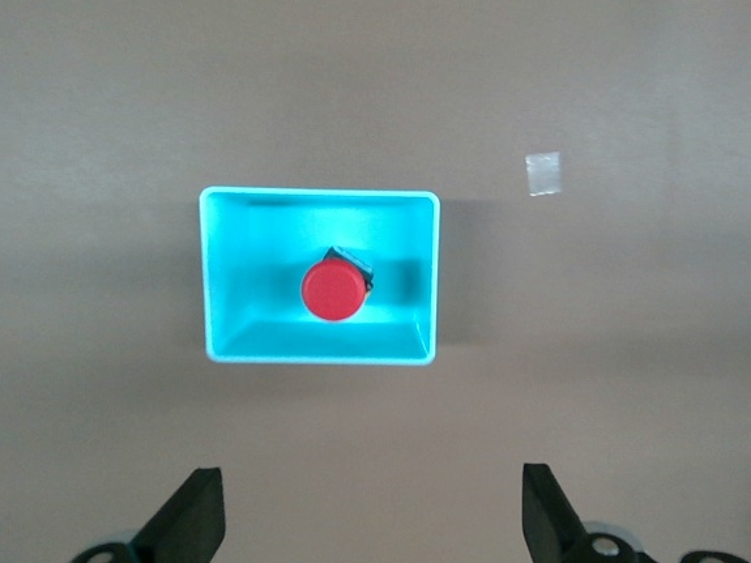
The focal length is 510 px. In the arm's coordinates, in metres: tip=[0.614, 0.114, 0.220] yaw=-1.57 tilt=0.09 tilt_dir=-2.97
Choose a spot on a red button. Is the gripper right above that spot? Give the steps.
Red button: at (332, 284)
Where the gripper would land: (389, 316)
Gap right in the image: about -0.032 m
Gap up in the image: about 0.039 m
Image right, in the arm's axes = (cos(yaw), sin(yaw)) = (cos(-1.57), sin(-1.57)) = (0.001, -1.000)
Image up, in the arm's axes = (-sin(yaw), cos(yaw)) = (1.000, 0.001)
Move = gap right * image right + gap up * image up = -0.032 * (0.001, -1.000) + 0.039 * (1.000, 0.001) = (0.039, 0.032) m
Target = tip + move = (0.614, 0.114) + (0.039, 0.032) = (0.653, 0.146) m
Length of the move = sqrt(0.039^2 + 0.032^2) = 0.050 m
Lined up (within 0.02 m)? 0.050 >= 0.02, so no
